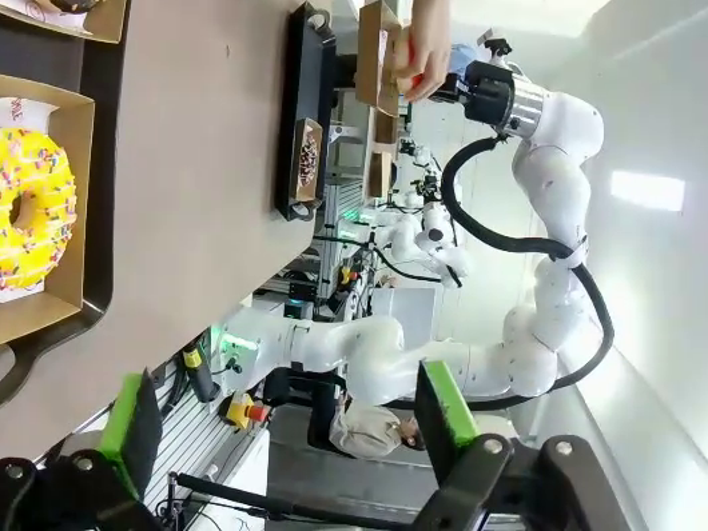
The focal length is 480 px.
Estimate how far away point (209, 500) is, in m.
0.88
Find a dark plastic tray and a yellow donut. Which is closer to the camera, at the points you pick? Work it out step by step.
Dark plastic tray: pixel (311, 43), depth ≈ 89.4 cm
Yellow donut: pixel (15, 163), depth ≈ 23.0 cm
Comparison: 23.0 < 89.4
Closer to the camera: yellow donut
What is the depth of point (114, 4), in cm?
30.5
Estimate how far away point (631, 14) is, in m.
2.73
